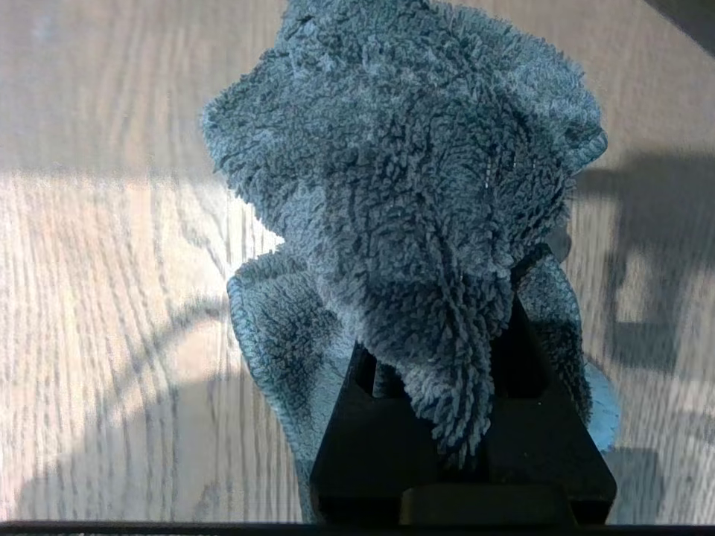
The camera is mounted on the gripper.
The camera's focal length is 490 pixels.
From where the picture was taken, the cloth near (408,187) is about 93 millimeters away.
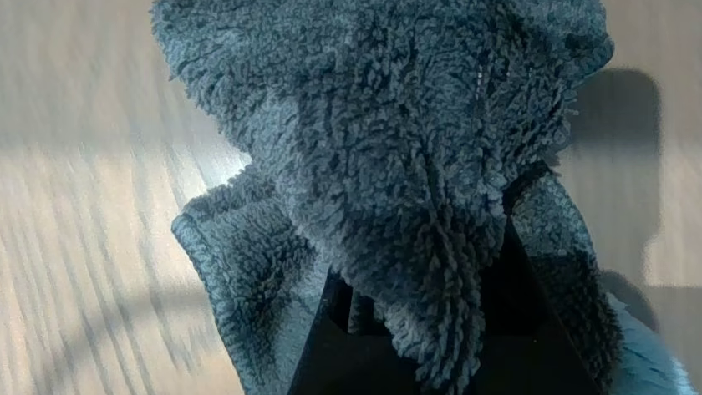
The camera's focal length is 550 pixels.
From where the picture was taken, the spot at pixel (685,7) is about 145 millimeters away.
